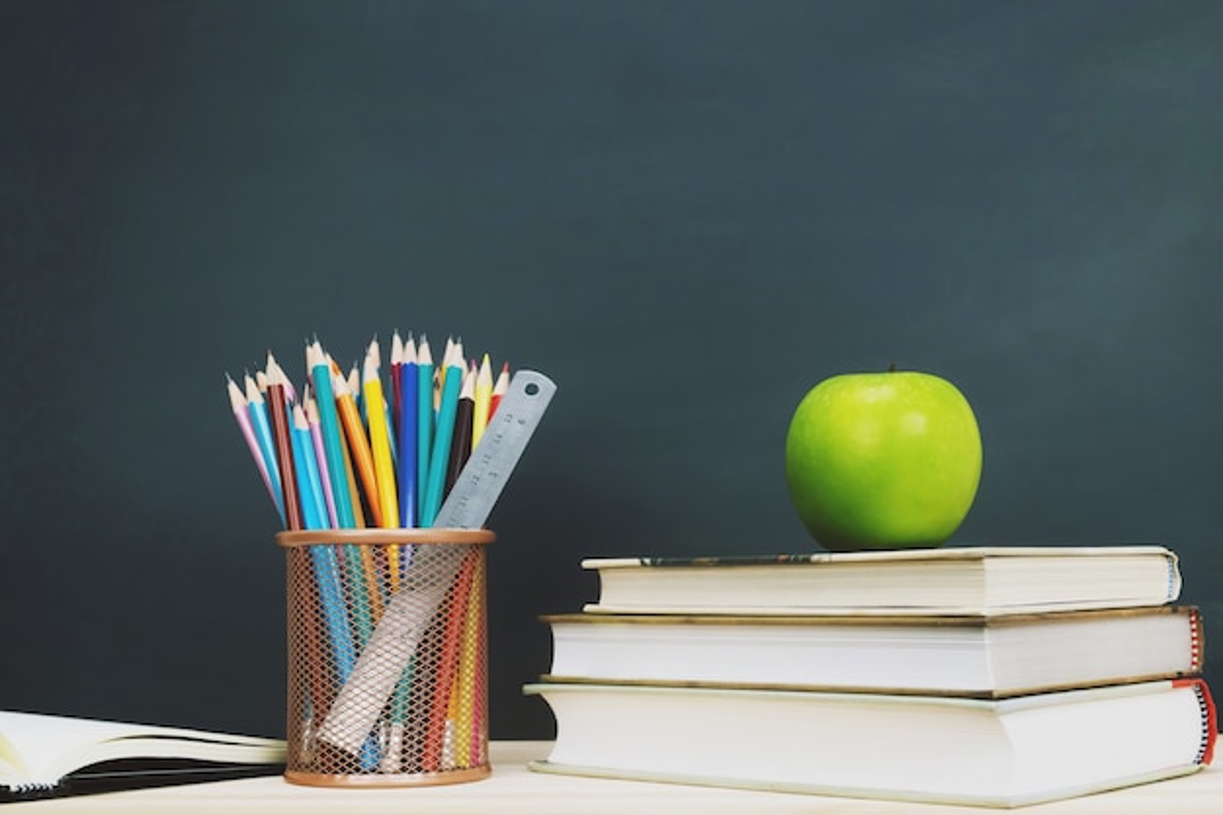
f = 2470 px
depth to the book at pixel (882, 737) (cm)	88.6
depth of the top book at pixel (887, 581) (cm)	90.0
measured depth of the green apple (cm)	96.6
